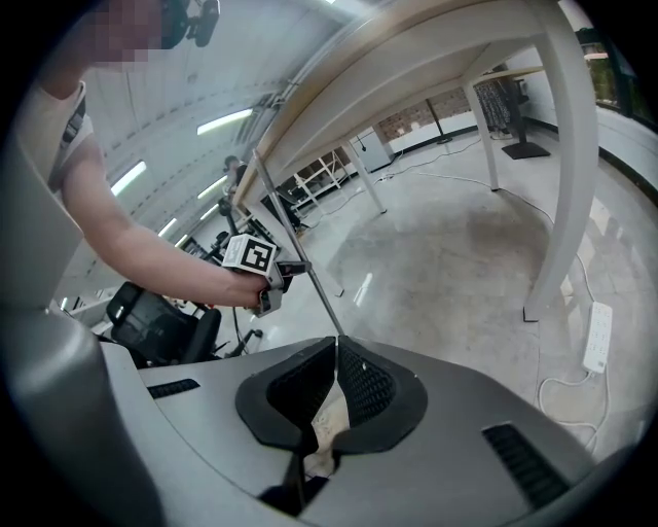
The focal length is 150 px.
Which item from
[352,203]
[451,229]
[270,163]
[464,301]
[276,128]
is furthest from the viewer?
[352,203]

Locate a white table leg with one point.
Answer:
(571, 155)

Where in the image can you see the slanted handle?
(320,291)

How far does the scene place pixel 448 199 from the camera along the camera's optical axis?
2.960 ft

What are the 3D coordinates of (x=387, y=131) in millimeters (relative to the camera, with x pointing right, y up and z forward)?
(981, 2554, 2348)

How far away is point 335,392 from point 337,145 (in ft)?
4.67

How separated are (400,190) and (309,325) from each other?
4.882 feet

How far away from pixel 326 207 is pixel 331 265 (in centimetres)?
179.4

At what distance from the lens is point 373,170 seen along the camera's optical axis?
2662 millimetres

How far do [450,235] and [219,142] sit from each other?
186.39 inches

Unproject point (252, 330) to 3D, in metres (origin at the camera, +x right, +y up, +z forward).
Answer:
(-0.666, -0.525, 1.111)

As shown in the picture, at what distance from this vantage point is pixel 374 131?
2.08 metres

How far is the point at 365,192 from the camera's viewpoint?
6.592ft

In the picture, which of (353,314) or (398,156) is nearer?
(353,314)

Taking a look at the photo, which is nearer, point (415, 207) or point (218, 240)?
point (415, 207)

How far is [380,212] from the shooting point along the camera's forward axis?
131.6 centimetres

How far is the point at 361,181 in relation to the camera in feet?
8.59

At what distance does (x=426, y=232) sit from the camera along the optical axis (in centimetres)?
84.0

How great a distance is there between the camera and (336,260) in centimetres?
121.3
